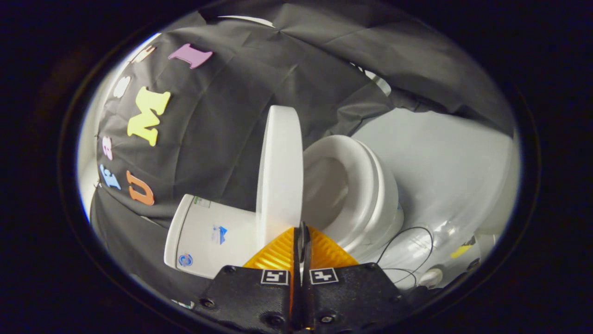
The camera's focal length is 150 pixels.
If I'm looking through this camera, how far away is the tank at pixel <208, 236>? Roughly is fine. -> 0.37m
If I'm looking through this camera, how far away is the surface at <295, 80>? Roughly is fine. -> 0.76m
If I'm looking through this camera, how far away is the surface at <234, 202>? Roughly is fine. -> 1.11m
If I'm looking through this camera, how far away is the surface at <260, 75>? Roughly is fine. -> 0.69m
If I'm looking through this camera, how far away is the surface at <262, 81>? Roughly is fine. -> 0.73m
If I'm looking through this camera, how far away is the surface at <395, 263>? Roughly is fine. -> 0.34m
